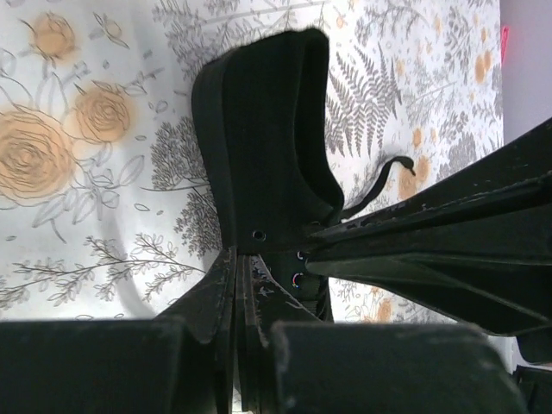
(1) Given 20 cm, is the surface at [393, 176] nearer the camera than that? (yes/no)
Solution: No
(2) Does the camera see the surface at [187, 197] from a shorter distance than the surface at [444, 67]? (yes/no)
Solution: Yes
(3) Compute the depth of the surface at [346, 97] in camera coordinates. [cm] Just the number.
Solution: 33.0
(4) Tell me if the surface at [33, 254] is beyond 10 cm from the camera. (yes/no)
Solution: Yes
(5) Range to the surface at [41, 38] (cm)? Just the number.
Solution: 15.8
